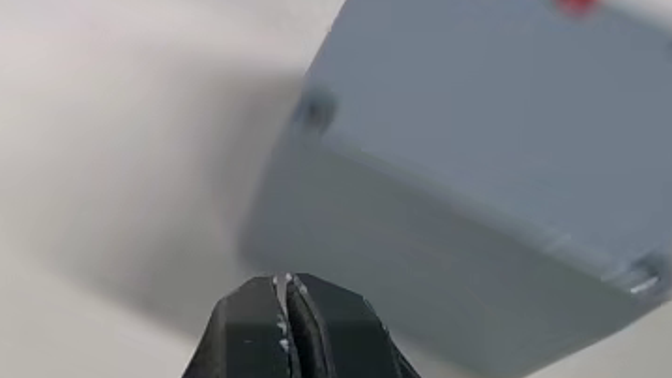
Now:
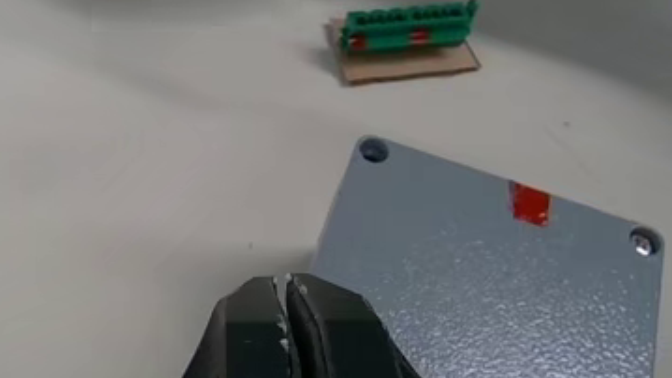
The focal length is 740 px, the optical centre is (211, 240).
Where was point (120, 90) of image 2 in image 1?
out of view
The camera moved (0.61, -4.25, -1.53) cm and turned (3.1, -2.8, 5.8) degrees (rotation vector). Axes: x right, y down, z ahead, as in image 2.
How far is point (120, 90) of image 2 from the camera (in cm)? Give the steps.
Same point in image 1: out of view, so can't triangulate
Depth by eye ≈ 25.9 cm
